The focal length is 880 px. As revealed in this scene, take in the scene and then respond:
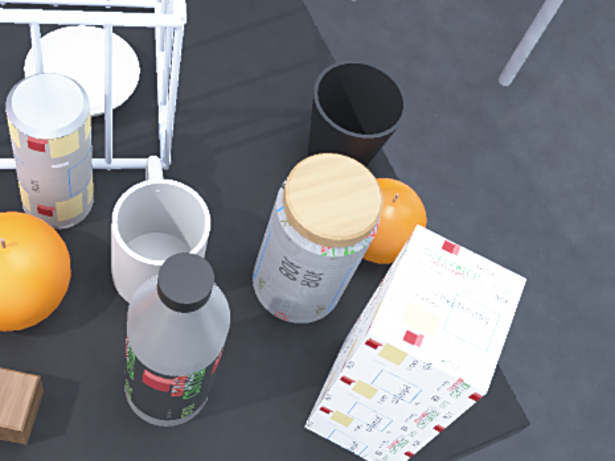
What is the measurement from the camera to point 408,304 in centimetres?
48.4

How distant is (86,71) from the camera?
73.5 cm

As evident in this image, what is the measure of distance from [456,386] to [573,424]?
1.150m

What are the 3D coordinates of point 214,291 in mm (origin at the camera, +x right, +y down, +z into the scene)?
(-53, 35, 509)

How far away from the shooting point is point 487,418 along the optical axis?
66.4 centimetres

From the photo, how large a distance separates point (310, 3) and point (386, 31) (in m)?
0.177

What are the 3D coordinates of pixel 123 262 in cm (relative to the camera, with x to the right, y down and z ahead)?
(-12.6, 2.2, 60.0)

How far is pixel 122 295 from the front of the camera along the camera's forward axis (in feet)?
2.134

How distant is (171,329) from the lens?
489mm

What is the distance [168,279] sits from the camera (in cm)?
46.9

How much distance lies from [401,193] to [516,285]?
184 mm

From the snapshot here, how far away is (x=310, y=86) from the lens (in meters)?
0.777

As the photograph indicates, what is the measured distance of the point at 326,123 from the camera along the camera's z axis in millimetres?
664

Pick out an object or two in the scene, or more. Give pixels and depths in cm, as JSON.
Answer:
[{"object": "jar", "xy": [316, 237], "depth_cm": 55.1}, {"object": "box", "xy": [417, 352], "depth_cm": 47.2}]
